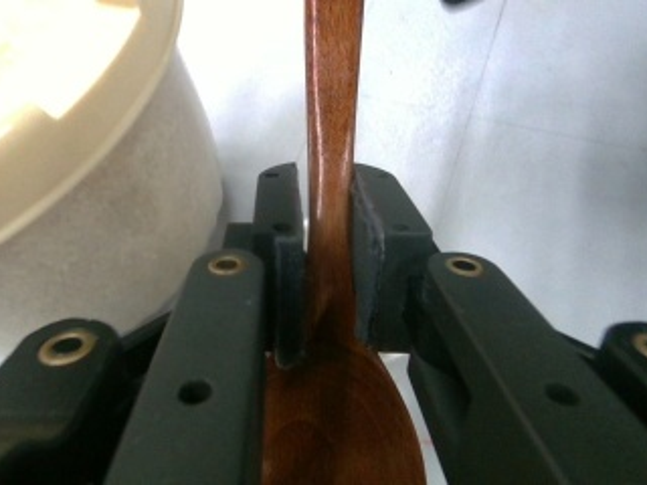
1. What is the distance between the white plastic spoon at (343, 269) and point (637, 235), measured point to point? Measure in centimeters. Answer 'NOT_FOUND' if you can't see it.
NOT_FOUND
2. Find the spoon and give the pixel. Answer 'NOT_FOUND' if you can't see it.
(332, 130)
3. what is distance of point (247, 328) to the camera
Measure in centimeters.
Roughly 7 cm.
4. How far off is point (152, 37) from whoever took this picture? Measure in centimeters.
Roughly 13 cm.
